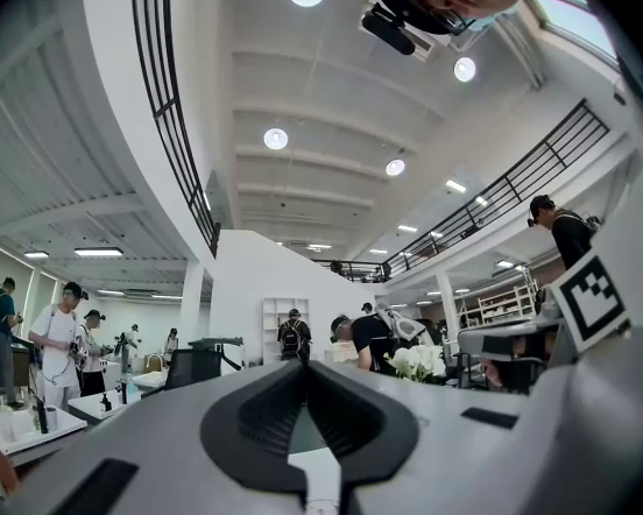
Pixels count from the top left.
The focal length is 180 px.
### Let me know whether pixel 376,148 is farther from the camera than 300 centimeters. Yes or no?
yes

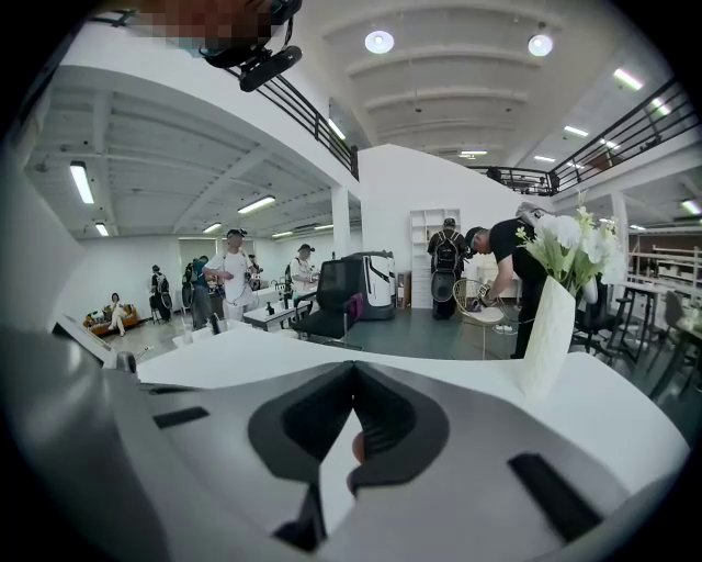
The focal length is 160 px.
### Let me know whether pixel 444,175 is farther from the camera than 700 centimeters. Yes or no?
no

